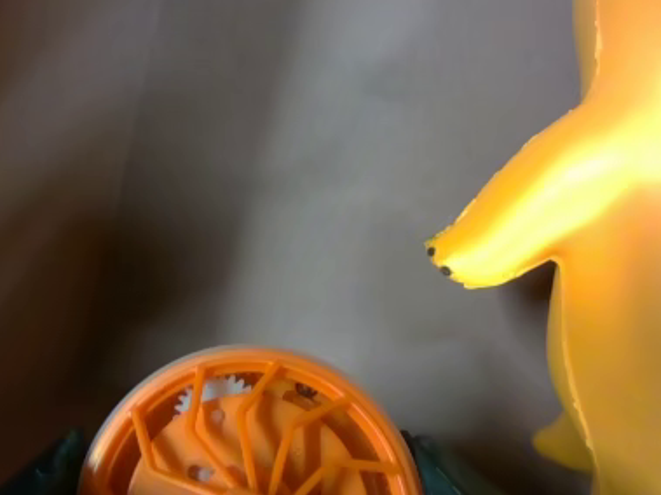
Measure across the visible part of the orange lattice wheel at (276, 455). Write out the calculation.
True size ≈ 4.7 cm
Edges: (89, 455), (410, 455)
Apparent size = 410 - 89 = 321 px
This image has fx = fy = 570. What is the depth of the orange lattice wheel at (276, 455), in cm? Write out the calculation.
Distance from the camera = focal length * true size / apparent size = 570 * 4.7 / 321 = 8.3 cm
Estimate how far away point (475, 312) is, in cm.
15.5
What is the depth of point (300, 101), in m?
0.158
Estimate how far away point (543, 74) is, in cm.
14.4
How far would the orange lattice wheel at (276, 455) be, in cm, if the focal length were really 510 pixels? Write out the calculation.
Distance from the camera = focal length * true size / apparent size = 510 * 4.7 / 321 = 7.5 cm
